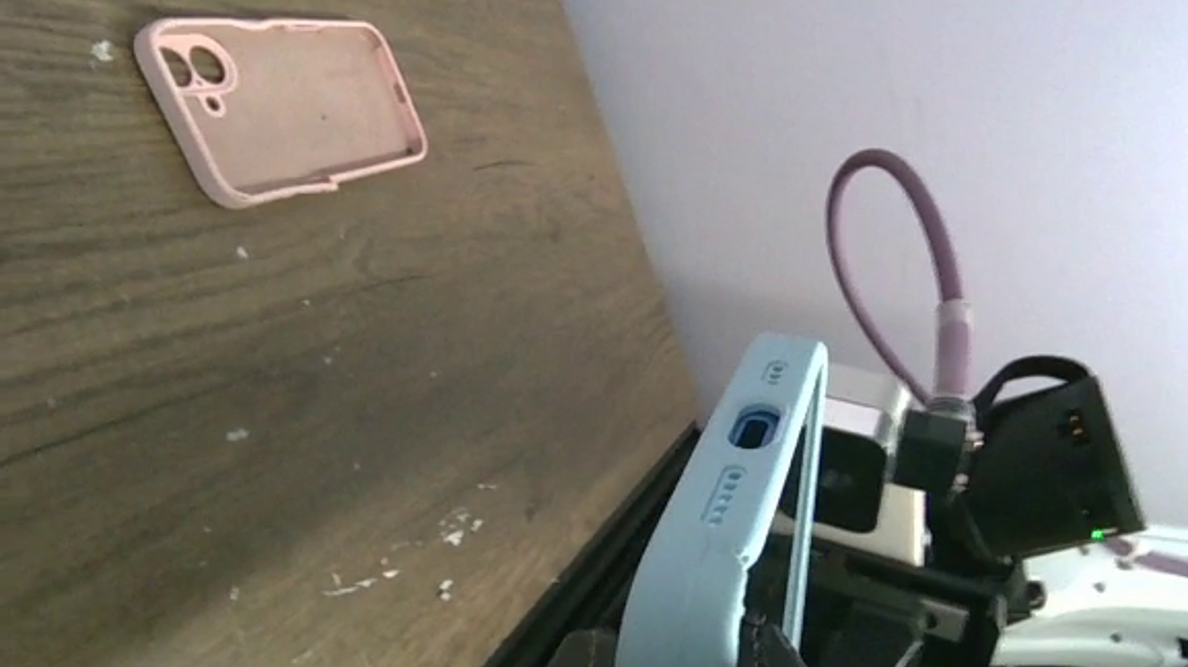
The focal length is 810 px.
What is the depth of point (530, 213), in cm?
56.5
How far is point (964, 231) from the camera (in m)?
0.703
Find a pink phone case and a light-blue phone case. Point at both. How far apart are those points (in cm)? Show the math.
Pink phone case: pixel (281, 108), depth: about 37.1 cm
Light-blue phone case: pixel (680, 637), depth: about 7.7 cm
Gap across the image: about 23.5 cm
Depth gap = 37.1 - 7.7 = 29.4 cm
Total distance = sqrt(gap across the image^2 + depth gap^2) = sqrt(23.5^2 + 29.4^2) = 37.6 cm
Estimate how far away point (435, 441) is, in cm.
41.8
